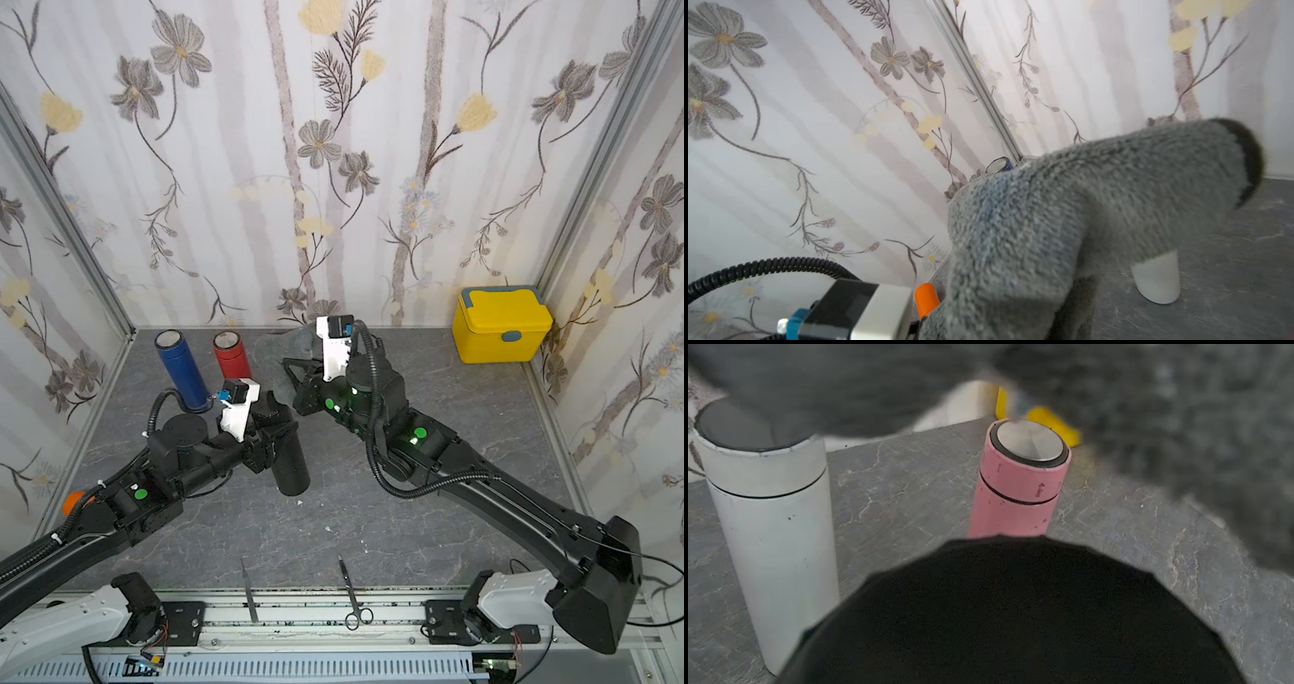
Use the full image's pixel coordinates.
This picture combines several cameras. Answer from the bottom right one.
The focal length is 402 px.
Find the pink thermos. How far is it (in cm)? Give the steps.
Pixel: (1017, 491)
Opposite edges: (979, 475), (1060, 488)
Size in pixels = sqrt((1060 - 979)^2 + (488 - 475)^2) = 82 px
Physical size ≈ 5.7 cm
Depth = focal length * physical size / size in pixels = 402 * 5.7 / 82 = 27.9 cm
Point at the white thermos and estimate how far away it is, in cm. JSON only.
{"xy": [774, 541], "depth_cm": 24.1}
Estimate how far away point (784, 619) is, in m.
0.289
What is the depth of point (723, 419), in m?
0.217
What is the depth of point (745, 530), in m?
0.237
